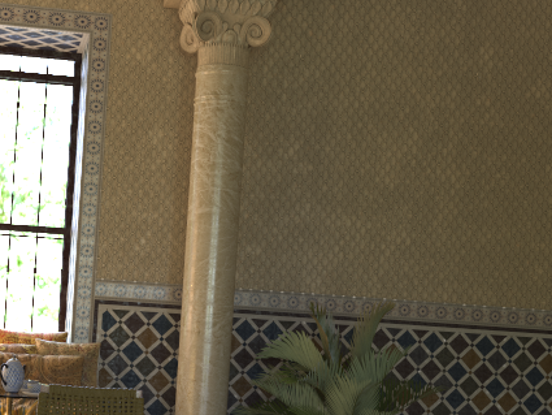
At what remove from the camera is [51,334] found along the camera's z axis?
12792 millimetres

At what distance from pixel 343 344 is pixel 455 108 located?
123 inches

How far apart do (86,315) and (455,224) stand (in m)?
4.58

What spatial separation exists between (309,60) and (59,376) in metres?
4.81

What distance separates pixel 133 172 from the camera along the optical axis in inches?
526

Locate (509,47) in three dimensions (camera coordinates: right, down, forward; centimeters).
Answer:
(276, -187, 1469)

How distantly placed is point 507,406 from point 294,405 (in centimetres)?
317

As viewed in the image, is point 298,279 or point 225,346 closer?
point 225,346

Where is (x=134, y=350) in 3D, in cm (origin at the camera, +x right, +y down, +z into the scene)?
(-162, 163, 1314)

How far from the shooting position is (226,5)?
12.8 meters

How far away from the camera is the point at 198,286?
1252 centimetres

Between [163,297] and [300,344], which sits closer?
[300,344]

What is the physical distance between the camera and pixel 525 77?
48.2 ft

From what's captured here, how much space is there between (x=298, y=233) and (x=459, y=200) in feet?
6.63

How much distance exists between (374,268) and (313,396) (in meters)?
2.35

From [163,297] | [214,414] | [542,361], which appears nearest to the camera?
[214,414]

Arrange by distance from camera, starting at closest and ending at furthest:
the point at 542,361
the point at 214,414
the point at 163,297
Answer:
the point at 214,414
the point at 163,297
the point at 542,361

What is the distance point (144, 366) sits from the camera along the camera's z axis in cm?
1315

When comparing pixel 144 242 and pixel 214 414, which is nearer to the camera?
pixel 214 414

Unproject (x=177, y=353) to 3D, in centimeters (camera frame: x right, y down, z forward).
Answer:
(-113, 168, 1326)

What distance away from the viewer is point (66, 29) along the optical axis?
43.7 feet

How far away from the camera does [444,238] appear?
46.7 feet

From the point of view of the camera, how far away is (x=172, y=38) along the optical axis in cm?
1363
